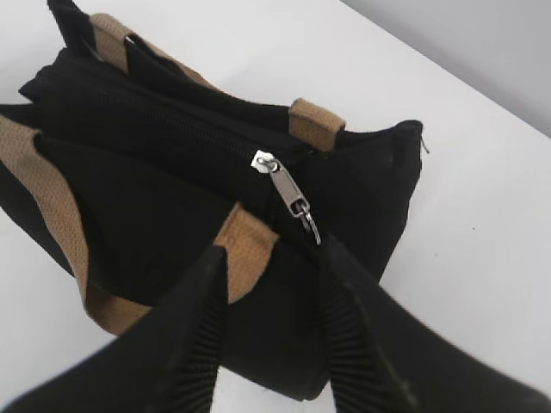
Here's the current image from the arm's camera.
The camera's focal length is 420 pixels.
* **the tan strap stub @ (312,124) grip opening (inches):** 0.9
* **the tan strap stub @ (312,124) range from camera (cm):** 17.4
